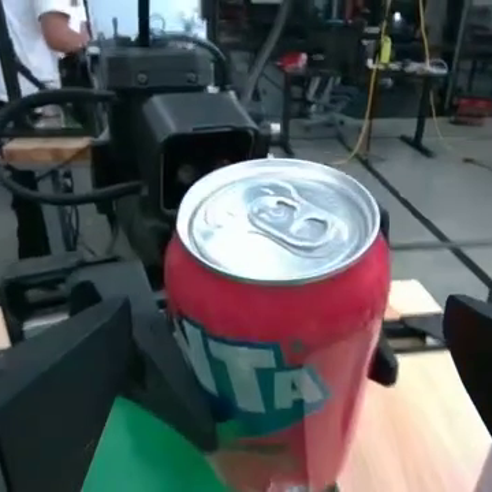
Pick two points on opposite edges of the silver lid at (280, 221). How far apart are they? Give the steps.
Physical size ≈ 5.3 cm
Opposite edges: (176, 221), (379, 221)
Apparent size = 379 - 176 = 203 px
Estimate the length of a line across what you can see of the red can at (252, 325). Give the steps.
Physical size ≈ 5.3 cm
Opposite edges: (176, 325), (380, 325)
Apparent size = 380 - 176 = 204 px
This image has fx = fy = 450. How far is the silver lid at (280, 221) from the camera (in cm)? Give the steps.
Depth = focal length · physical size / apparent size = 450 · 5.3 / 203 = 11.7 cm
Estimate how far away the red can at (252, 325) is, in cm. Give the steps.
Depth = focal length · physical size / apparent size = 450 · 5.3 / 204 = 11.7 cm
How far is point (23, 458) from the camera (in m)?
0.064
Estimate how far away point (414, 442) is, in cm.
38.0
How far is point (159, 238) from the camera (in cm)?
20.7
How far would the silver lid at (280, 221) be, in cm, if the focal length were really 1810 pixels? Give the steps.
Depth = focal length · physical size / apparent size = 1810 · 5.3 / 203 = 47.3 cm
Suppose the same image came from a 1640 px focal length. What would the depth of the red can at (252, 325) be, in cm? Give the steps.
Depth = focal length · physical size / apparent size = 1640 · 5.3 / 204 = 42.6 cm
